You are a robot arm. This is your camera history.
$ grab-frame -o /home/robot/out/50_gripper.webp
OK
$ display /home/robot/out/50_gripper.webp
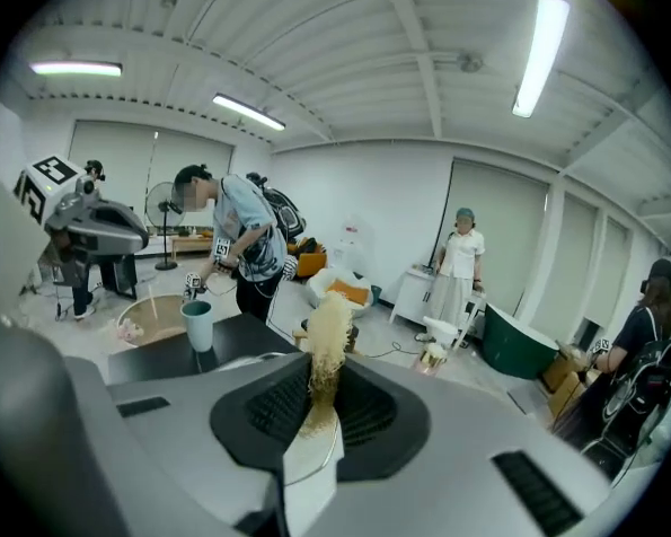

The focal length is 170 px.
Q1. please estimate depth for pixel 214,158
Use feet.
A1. 9.9

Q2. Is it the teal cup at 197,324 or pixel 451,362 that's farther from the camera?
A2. pixel 451,362

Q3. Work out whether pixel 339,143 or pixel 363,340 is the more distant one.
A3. pixel 339,143

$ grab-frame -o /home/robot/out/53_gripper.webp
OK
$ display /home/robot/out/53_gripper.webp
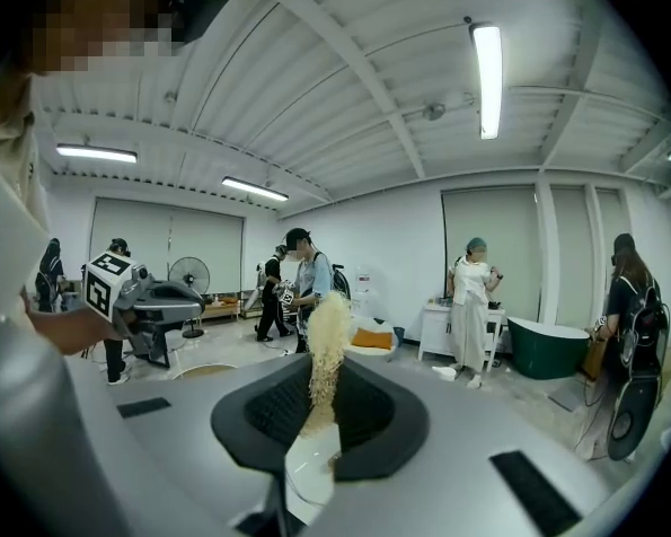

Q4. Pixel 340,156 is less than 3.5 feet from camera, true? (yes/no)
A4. no

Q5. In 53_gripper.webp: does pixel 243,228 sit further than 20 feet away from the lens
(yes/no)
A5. no

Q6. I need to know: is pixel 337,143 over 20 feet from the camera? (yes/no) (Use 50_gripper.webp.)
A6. no

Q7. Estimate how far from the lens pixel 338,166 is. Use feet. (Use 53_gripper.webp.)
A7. 8.5

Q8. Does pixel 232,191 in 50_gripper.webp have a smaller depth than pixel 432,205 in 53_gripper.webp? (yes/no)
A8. yes

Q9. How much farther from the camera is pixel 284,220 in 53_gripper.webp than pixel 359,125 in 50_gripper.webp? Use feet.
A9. 7.6

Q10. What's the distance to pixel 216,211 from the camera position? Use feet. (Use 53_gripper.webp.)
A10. 11.6

